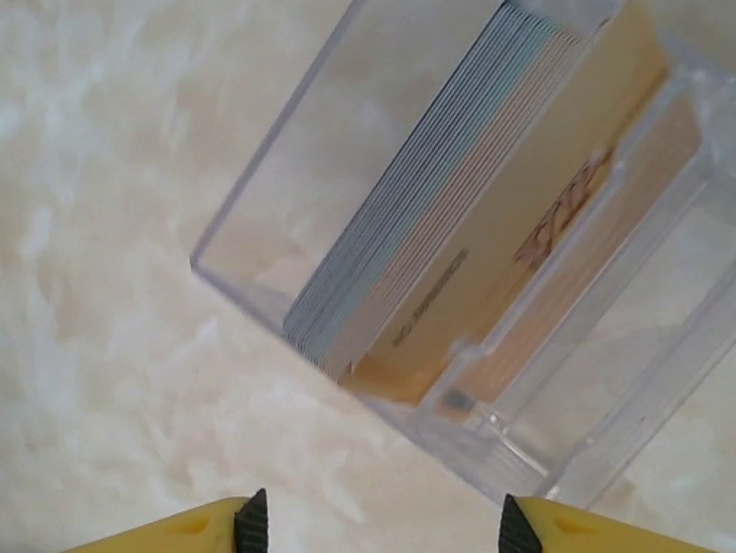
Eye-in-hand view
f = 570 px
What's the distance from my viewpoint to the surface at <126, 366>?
8.9 inches
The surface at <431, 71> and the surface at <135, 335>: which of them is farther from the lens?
the surface at <135, 335>
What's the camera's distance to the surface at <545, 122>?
4.4 inches
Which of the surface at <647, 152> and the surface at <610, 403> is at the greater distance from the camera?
the surface at <610, 403>
